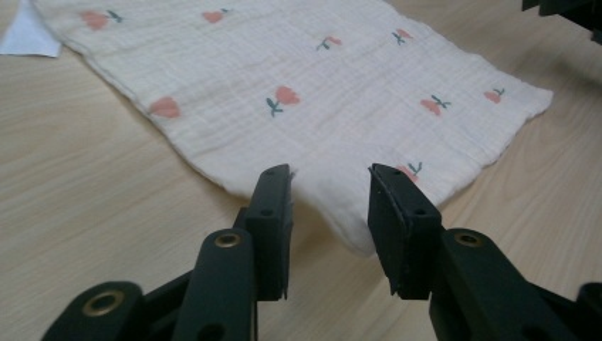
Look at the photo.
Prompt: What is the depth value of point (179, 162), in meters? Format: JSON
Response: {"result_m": 0.156}

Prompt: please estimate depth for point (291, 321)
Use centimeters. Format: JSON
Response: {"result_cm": 12.4}

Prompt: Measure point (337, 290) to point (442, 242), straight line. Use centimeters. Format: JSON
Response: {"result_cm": 7.6}

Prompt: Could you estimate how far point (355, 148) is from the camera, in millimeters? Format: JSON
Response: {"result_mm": 186}

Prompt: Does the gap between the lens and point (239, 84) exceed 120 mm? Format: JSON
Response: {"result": true}

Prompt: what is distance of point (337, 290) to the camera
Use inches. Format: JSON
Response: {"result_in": 5.3}

